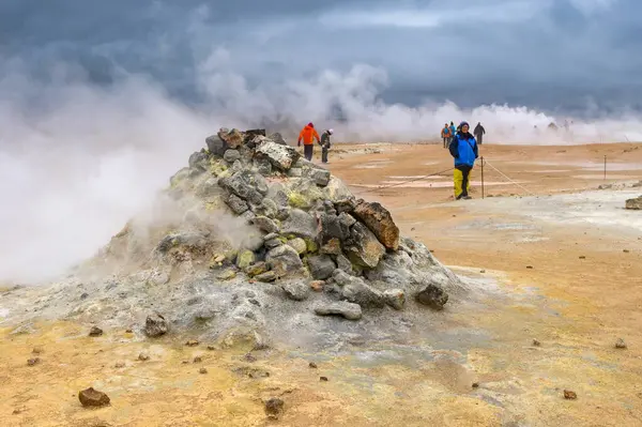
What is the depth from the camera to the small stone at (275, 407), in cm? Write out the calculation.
Edges: (274, 397), (274, 418)
True span across the line of sight ~ 10.3 cm
Apparent span = 418 - 397 = 21 px
Focal length ~ 620 px
Depth = focal length * true span / apparent span = 620 * 10.3 / 21 = 304.1 cm
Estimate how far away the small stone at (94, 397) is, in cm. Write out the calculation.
Edges: (78, 398), (109, 398)
True span across the line of sight ~ 15.6 cm
Apparent span = 109 - 78 = 31 px
Depth = focal length * true span / apparent span = 620 * 15.6 / 31 = 312.0 cm
